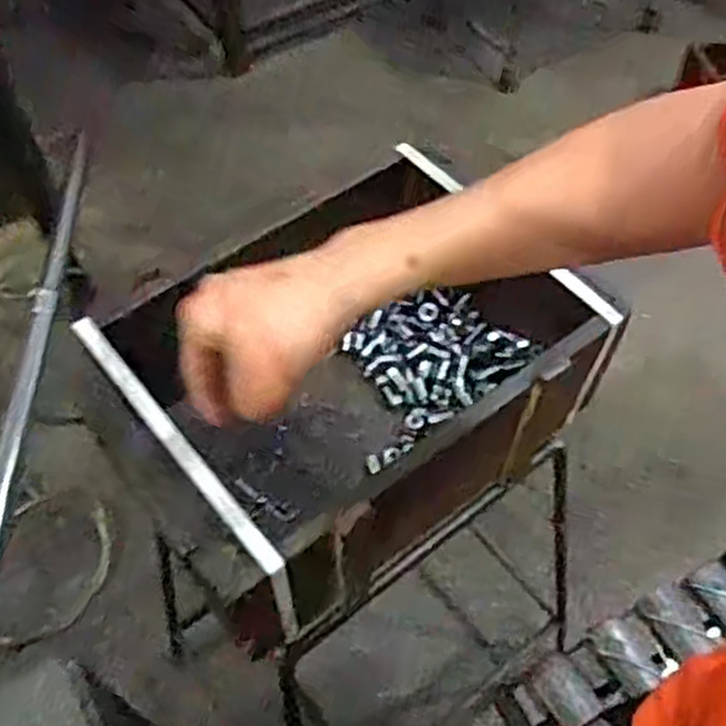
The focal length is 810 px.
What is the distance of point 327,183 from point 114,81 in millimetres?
501

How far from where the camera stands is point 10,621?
124.0 cm

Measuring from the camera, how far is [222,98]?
179.1cm

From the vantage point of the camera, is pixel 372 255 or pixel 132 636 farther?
pixel 132 636

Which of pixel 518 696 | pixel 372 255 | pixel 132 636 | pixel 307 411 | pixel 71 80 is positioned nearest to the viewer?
pixel 372 255

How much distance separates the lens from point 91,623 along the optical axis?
3.967ft

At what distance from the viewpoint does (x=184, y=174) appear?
1.802m

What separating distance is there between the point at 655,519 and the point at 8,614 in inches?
41.01

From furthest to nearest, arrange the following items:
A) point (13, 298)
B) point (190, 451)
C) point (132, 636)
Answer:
point (13, 298), point (132, 636), point (190, 451)

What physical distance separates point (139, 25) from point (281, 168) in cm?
74.1

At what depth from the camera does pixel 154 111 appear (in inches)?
69.27

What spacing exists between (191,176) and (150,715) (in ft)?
3.747

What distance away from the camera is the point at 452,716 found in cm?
114.8

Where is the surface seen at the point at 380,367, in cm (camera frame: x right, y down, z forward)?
(1.5, 0.4, 70.4)

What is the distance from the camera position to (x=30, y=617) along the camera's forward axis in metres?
1.259

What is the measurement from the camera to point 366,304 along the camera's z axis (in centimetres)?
39.8

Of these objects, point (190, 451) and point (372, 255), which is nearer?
point (372, 255)

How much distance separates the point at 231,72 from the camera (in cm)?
217.5

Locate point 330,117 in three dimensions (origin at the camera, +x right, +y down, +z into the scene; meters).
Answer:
(-0.080, -0.608, 2.008)

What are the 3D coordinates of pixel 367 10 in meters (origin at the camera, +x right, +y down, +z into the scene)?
(0.014, -0.966, 2.226)

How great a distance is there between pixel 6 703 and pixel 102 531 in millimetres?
292

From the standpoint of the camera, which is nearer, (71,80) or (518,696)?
(518,696)

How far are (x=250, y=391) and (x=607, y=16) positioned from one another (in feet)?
6.671
